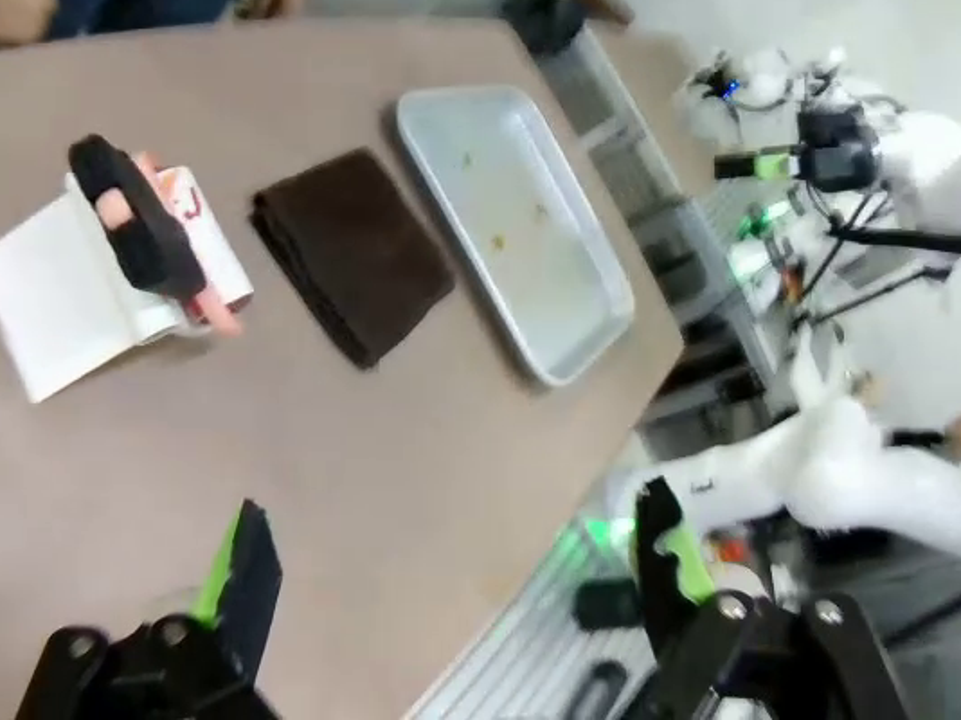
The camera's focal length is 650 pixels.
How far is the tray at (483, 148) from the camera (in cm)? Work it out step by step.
Physical size: about 36.7 cm
Edges: (450, 88), (598, 355)
Size in pixels = sqrt((598 - 450)^2 + (355 - 88)^2) = 305 px
Depth = focal length * physical size / size in pixels = 650 * 36.7 / 305 = 78.2 cm
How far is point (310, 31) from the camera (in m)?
0.673
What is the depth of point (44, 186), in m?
0.411
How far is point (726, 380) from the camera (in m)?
1.934
